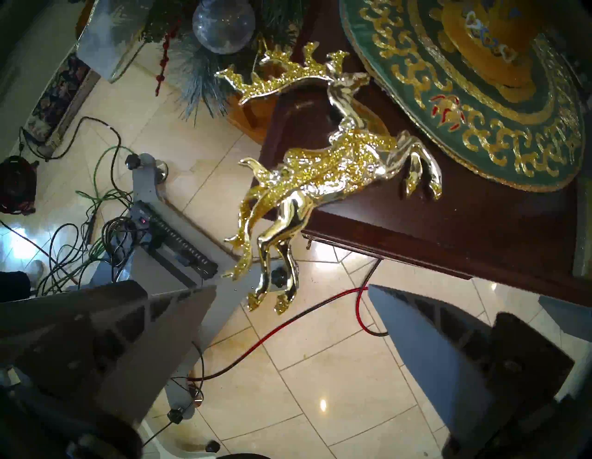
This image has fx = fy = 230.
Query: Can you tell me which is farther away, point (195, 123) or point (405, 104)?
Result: point (195, 123)
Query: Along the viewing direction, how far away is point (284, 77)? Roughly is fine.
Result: 12 cm
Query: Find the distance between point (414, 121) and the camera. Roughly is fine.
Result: 13 cm
